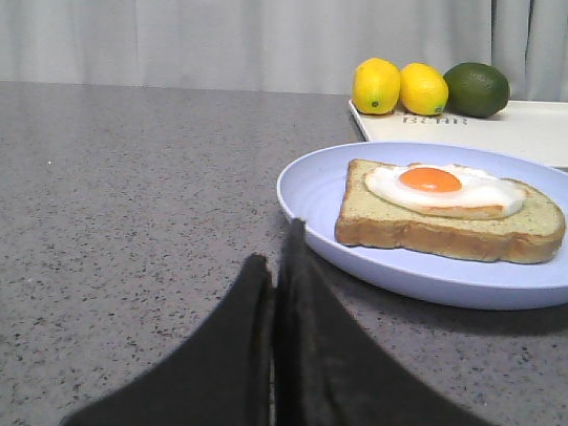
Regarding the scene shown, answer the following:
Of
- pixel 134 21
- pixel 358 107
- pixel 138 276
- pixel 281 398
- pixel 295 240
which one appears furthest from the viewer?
pixel 134 21

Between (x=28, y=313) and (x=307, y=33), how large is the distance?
1.918ft

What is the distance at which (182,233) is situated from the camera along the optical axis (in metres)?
0.351

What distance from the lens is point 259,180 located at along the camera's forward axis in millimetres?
443

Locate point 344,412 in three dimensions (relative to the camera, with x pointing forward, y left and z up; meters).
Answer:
(0.063, -0.007, -0.023)

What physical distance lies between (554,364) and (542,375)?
11 mm

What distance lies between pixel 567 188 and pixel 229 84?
0.518 meters

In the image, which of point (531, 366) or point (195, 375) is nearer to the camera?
point (195, 375)

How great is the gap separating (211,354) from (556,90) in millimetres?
843

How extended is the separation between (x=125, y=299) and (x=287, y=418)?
0.211m

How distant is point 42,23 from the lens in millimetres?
727

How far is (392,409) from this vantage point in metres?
0.064

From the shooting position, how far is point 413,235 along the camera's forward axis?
32.0cm

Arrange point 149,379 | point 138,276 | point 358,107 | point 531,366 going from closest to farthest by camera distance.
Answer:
point 149,379
point 531,366
point 138,276
point 358,107

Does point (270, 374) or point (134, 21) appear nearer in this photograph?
point (270, 374)

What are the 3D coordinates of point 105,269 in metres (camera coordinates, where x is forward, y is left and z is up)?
(0.308, 0.105, -0.033)

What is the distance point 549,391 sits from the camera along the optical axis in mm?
230

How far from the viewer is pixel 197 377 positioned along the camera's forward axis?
2.78 inches

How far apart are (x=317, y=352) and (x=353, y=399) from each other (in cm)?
1.4

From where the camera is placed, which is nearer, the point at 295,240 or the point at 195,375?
the point at 195,375

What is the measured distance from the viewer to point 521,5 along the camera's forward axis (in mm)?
714

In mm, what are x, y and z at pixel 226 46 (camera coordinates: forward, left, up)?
(742, 85, 244)

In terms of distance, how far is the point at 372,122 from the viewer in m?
0.622
